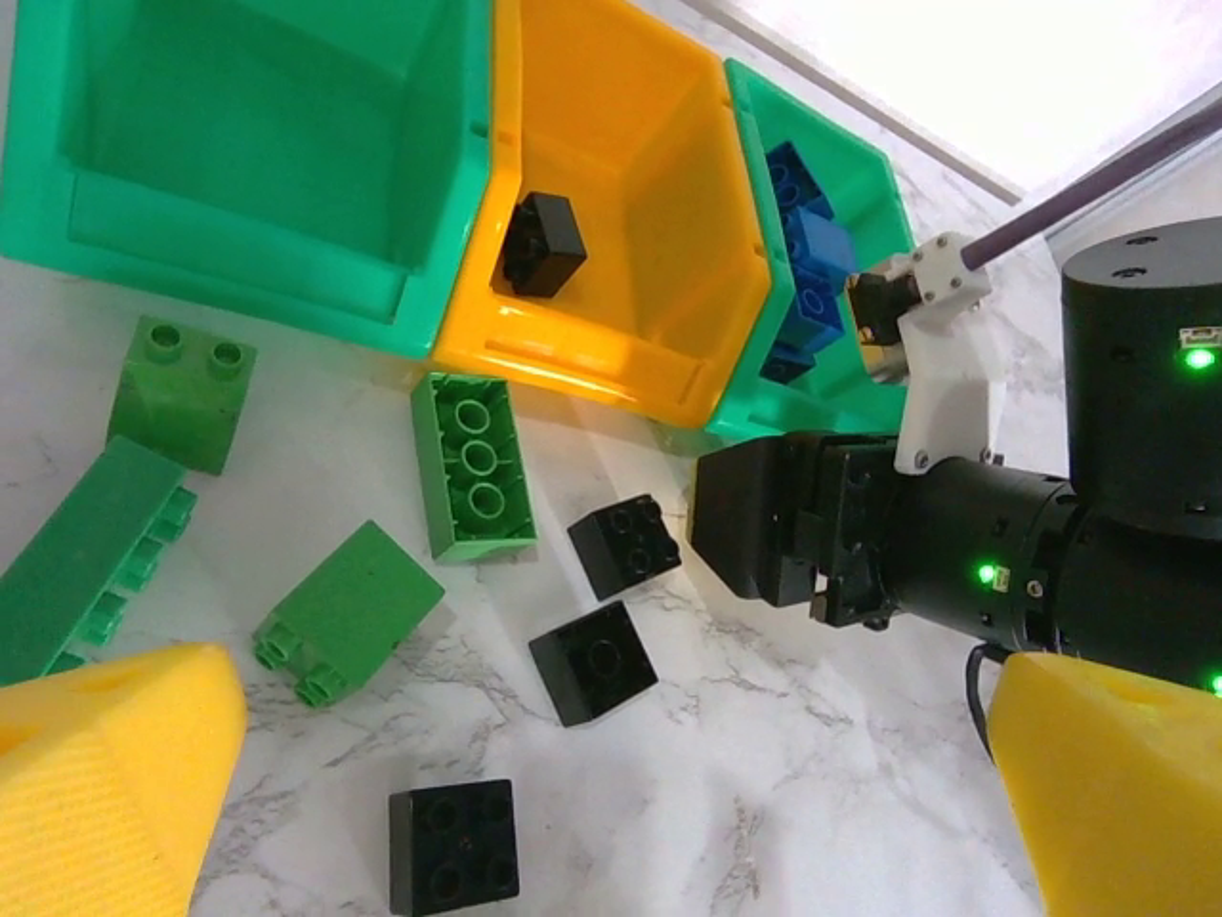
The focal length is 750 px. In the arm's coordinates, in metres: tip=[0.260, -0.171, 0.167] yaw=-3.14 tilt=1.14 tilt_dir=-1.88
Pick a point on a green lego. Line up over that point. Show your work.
Green lego: at (367, 597)
Where the gripper would land: (304, 789)
Error right in the picture ≈ -0.001 m
Error up in the picture ≈ 0.048 m
Picture right, in the arm's axes = (cos(yaw), sin(yaw)) = (cos(-3.14), sin(-3.14)) = (-1.000, -0.002)
Picture up, in the arm's axes = (-sin(yaw), cos(yaw)) = (0.002, -1.000)
Move = error right * picture right + error up * picture up = -0.001 * (-1.000, -0.002) + 0.048 * (0.002, -1.000) = (0.001, -0.048) m
Goal = tip + move = (0.260, -0.171) + (0.001, -0.048) = (0.261, -0.219) m
Length of the move = sqrt(0.001^2 + (-0.048)^2) = 0.048 m
Lined up before moving (within 0.02 m)? 0.048 >= 0.02, so no
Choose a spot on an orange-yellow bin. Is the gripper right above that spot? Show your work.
Orange-yellow bin: at (613, 113)
Where the gripper would land: (304, 789)
Error right in the picture ≈ 0.070 m
Error up in the picture ≈ 0.308 m
Picture right, in the arm's axes = (cos(yaw), sin(yaw)) = (cos(-3.14), sin(-3.14)) = (-1.000, -0.002)
Picture up, in the arm's axes = (-sin(yaw), cos(yaw)) = (0.002, -1.000)
Move = error right * picture right + error up * picture up = 0.070 * (-1.000, -0.002) + 0.308 * (0.002, -1.000) = (-0.069, -0.308) m
Goal = tip + move = (0.260, -0.171) + (-0.069, -0.308) = (0.191, -0.479) m
Length of the move = sqrt((-0.069)^2 + (-0.308)^2) = 0.316 m
Lined up (within 0.02 m)? 0.316 >= 0.02, so no
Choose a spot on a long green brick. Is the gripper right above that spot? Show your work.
Long green brick: at (100, 545)
Where the gripper would land: (304, 789)
Error right in the picture ≈ -0.067 m
Error up in the picture ≈ 0.047 m
Picture right, in the arm's axes = (cos(yaw), sin(yaw)) = (cos(-3.14), sin(-3.14)) = (-1.000, -0.002)
Picture up, in the arm's axes = (-sin(yaw), cos(yaw)) = (0.002, -1.000)
Move = error right * picture right + error up * picture up = -0.067 * (-1.000, -0.002) + 0.047 * (0.002, -1.000) = (0.067, -0.047) m
Goal = tip + move = (0.260, -0.171) + (0.067, -0.047) = (0.327, -0.218) m
Length of the move = sqrt(0.067^2 + (-0.047)^2) = 0.082 m
Lined up (within 0.02 m)? 0.082 >= 0.02, so no
